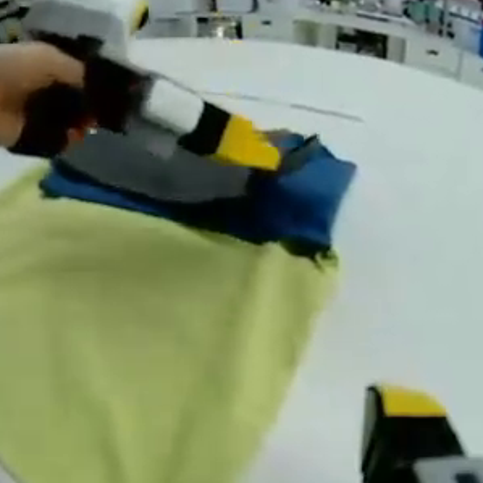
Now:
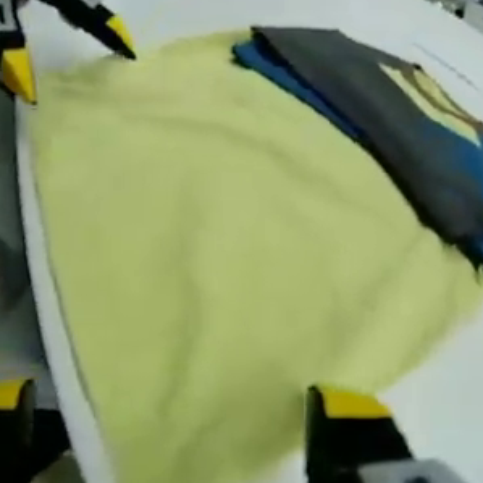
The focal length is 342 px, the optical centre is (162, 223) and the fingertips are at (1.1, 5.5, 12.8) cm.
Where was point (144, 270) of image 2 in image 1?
[50, 408]
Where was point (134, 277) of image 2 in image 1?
[45, 416]
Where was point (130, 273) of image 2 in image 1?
[40, 415]
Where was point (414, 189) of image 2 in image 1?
[233, 228]
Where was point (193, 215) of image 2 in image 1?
[65, 346]
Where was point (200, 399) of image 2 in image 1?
[140, 482]
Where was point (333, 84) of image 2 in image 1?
[133, 177]
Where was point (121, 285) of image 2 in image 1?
[39, 427]
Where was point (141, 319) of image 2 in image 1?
[66, 446]
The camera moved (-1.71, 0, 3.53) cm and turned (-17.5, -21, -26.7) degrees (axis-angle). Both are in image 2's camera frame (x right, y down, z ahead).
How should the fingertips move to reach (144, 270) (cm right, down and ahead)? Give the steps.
Same point in image 1: (50, 408)
Lens distortion: too large to triangulate
Estimated depth ≈ 17.2 cm
Right of the camera = (x - centre x) · depth / focal length = (144 - 162) · 17.2 / 342 = -0.9 cm
Down from the camera = (y - centre y) · depth / focal length = (270 - 223) · 17.2 / 342 = 2.4 cm
From the fingertips = (right, down, depth) - fingertips = (-0.9, 2.4, 17.2) - (1.1, 5.5, 12.8) = (-2.0, -3.1, 4.4) cm
Is that point where the fingertips would close? no
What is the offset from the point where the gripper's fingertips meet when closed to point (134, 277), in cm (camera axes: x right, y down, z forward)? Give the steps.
Same point in image 1: (45, 416)
Lens distortion: too large to triangulate
Estimated depth ≈ 17.0 cm
Right of the camera = (x - centre x) · depth / focal length = (134 - 162) · 17.0 / 342 = -1.4 cm
Down from the camera = (y - centre y) · depth / focal length = (277 - 223) · 17.0 / 342 = 2.7 cm
From the fingertips = (right, down, depth) - fingertips = (-1.4, 2.7, 17.0) - (1.1, 5.5, 12.8) = (-2.5, -2.8, 4.2) cm
Is that point where the fingertips would close? no
